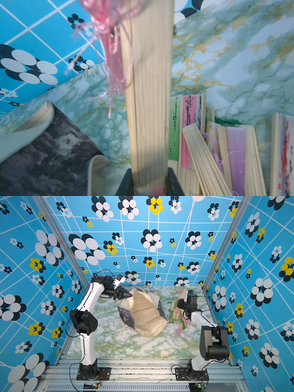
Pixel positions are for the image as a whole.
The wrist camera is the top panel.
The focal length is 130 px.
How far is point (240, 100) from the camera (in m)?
0.214
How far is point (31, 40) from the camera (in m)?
0.354
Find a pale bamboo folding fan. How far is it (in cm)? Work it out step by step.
Position in the image: (148, 89)
Endpoints: (126, 103), (169, 105)
Size in the image = √((169 − 126)² + (105 − 103)²) = 43 px
Real size ≈ 2.3 cm
Distance from the camera = focal length × real size / size in the image = 130 × 2.3 / 43 = 7.0 cm
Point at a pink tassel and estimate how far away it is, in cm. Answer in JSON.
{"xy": [110, 39], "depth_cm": 5.7}
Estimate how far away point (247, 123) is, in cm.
19.8
